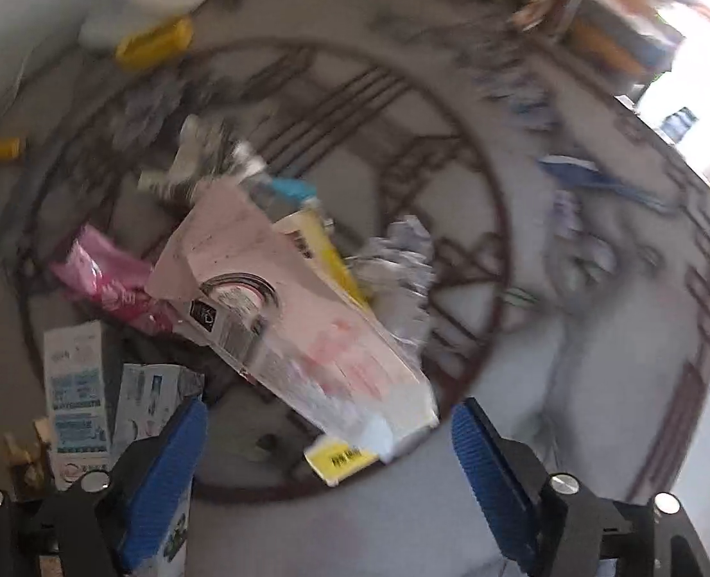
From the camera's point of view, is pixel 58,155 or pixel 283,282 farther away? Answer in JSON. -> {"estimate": "pixel 58,155"}
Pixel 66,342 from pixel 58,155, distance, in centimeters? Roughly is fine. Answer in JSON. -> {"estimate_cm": 23}
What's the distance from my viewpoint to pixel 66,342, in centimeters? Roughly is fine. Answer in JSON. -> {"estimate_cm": 21}
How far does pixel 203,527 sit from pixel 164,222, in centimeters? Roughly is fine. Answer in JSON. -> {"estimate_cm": 23}
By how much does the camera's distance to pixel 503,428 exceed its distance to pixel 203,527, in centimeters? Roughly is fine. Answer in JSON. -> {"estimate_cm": 4}
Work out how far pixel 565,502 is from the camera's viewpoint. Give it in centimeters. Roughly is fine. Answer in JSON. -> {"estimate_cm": 6}
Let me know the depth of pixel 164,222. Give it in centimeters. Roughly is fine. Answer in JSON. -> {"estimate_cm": 28}
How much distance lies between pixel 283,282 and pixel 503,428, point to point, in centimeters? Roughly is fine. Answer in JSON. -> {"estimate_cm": 19}
